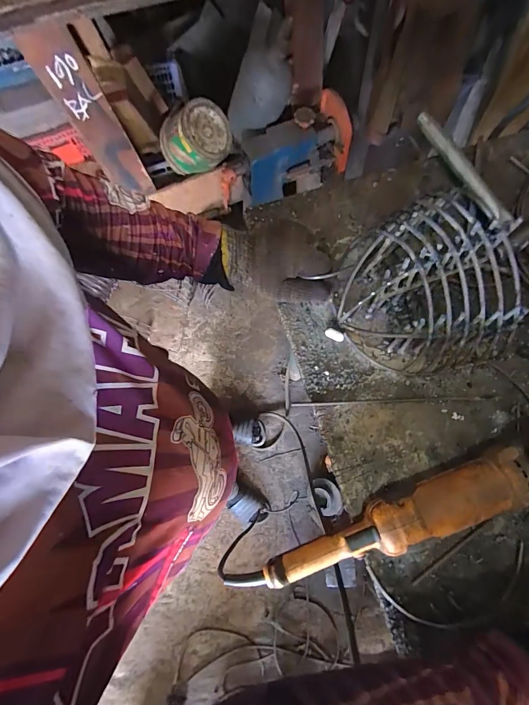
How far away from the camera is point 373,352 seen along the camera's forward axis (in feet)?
1.47

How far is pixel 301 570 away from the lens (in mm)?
332

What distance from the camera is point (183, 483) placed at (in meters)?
0.30

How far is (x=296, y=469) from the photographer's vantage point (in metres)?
1.22

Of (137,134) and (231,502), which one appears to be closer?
(231,502)

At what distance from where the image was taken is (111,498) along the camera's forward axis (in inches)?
10.02

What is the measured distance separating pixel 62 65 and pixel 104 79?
0.46 m

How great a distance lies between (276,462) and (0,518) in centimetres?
116.4

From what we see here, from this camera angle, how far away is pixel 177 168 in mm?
1343

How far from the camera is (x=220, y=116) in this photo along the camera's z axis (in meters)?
1.23

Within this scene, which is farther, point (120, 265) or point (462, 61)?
point (462, 61)

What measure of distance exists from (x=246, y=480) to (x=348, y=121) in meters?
1.30

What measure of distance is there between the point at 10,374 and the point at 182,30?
184.8cm

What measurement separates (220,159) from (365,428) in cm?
114.9

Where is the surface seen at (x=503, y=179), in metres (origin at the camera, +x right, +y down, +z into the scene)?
(0.381, -0.264, 0.524)

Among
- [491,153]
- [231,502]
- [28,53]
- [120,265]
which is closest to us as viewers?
[120,265]

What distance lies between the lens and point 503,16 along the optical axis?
1.04m

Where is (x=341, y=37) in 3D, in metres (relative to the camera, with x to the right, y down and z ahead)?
(0.303, -1.136, 1.352)

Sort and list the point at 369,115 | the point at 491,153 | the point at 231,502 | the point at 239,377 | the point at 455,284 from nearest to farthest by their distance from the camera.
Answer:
the point at 455,284, the point at 491,153, the point at 369,115, the point at 231,502, the point at 239,377

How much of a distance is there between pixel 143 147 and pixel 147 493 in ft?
4.93

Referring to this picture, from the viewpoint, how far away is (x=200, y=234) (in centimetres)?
42.0

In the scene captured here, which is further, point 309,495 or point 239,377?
point 239,377

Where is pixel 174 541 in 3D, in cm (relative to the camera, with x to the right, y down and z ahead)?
(-8.4, 18.5, 31.0)
